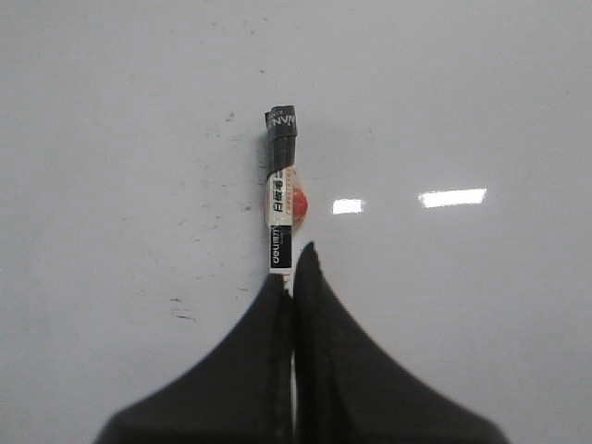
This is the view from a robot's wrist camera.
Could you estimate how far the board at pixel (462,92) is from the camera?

approx. 34 cm

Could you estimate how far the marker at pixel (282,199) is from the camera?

approx. 29 cm

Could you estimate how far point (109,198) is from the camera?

approx. 34 cm

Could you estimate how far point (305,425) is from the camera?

approx. 9 cm

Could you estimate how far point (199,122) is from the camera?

approx. 34 cm

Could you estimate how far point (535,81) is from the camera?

approx. 34 cm

